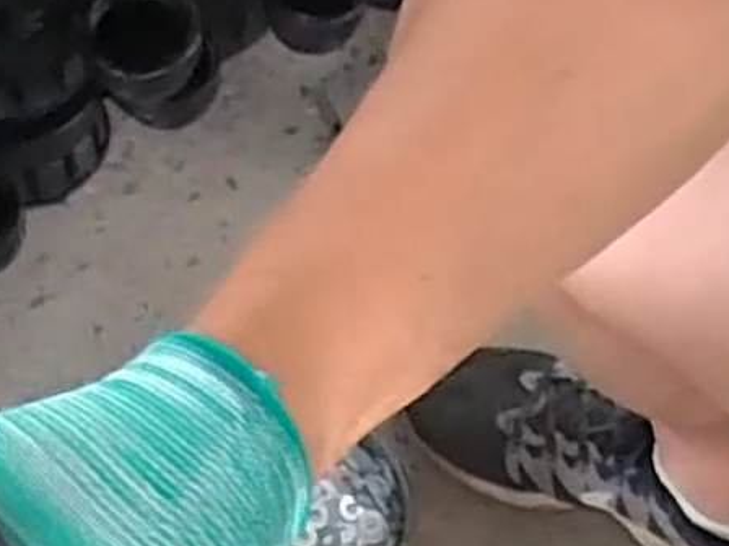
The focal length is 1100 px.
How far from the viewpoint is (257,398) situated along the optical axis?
245 mm

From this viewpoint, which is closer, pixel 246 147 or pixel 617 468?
pixel 617 468

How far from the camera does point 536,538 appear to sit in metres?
0.739

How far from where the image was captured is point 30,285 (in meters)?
0.797

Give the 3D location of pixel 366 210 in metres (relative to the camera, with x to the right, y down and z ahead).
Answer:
(0.000, -0.015, 0.271)

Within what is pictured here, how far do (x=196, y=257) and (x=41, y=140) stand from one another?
14.3cm

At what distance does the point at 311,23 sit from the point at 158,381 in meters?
0.599

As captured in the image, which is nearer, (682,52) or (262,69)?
(682,52)

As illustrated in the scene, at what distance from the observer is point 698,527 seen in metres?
0.676

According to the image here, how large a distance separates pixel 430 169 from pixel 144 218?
591 mm

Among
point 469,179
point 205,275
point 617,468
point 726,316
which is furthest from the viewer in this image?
point 205,275

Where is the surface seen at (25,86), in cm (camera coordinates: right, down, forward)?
(-23.2, -12.7, 74.9)

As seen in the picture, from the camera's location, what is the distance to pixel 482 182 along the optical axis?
0.277m

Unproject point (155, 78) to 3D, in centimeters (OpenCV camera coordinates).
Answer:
(-13.2, -12.2, 69.6)

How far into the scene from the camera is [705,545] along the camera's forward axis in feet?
2.234

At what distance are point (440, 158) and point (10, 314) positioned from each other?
57.8cm

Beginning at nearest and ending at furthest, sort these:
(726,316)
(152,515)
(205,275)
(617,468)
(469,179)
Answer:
1. (152,515)
2. (469,179)
3. (726,316)
4. (617,468)
5. (205,275)

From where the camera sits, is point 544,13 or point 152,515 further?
point 544,13

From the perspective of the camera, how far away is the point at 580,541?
743 mm

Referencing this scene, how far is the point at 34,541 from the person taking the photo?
8.10 inches

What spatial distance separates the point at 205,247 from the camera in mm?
827

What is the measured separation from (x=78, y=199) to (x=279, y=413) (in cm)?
63.1

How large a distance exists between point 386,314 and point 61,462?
8.7 centimetres
